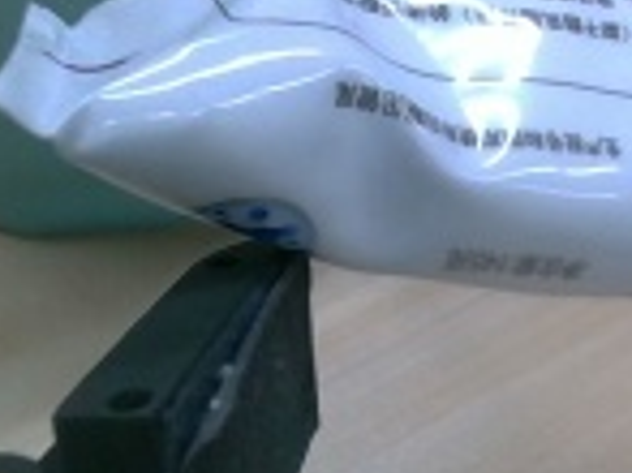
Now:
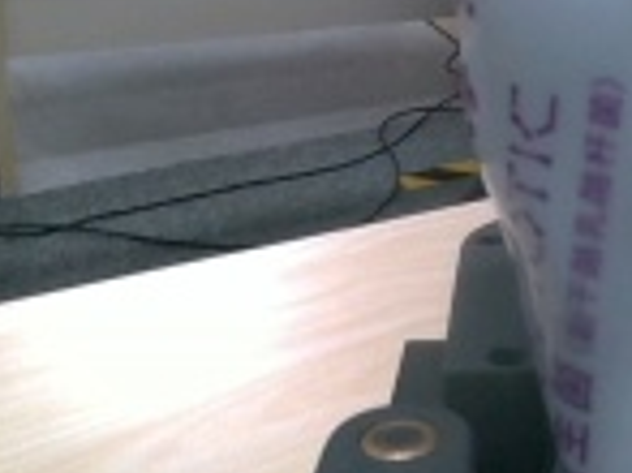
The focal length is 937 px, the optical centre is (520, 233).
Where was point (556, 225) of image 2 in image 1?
moved
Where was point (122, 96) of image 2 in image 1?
out of view
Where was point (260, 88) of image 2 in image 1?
out of view
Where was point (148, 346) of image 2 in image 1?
out of view
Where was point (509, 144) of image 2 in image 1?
moved
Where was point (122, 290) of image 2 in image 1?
out of view
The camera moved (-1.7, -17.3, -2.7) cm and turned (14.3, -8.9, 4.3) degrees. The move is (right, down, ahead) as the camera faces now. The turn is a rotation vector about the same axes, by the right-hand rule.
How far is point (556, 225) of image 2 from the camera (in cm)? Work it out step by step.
In image 1: it moved, so can't triangulate
Depth by eye ≈ 6.3 cm
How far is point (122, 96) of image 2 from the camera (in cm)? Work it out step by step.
In image 1: out of view, so can't triangulate
Depth by eye ≈ 169.0 cm
